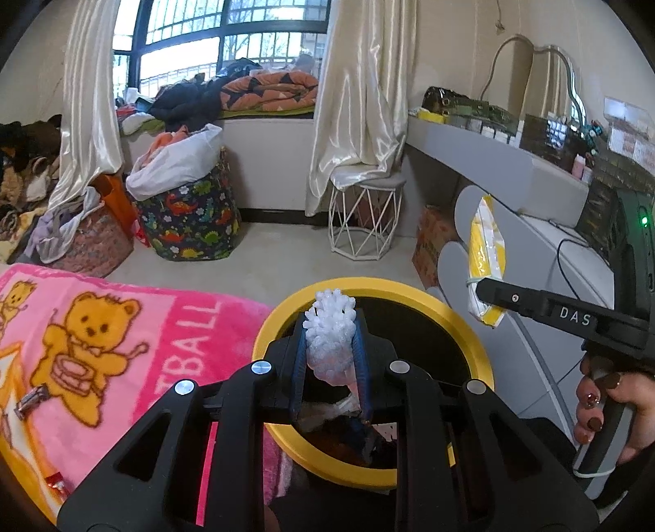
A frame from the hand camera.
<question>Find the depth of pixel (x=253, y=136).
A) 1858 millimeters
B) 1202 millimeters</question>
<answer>B</answer>
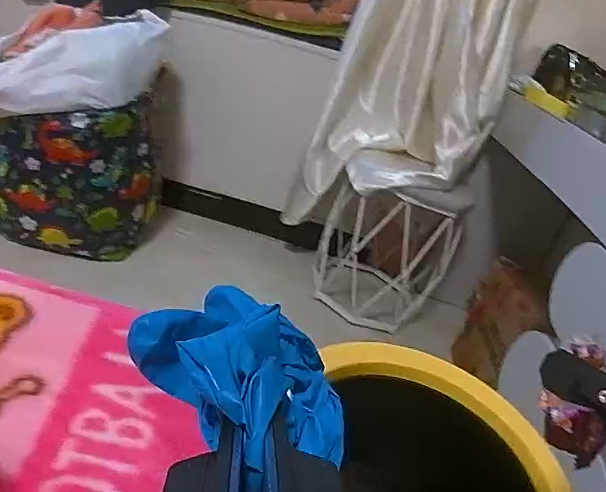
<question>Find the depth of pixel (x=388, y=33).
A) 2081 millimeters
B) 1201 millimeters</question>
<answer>B</answer>
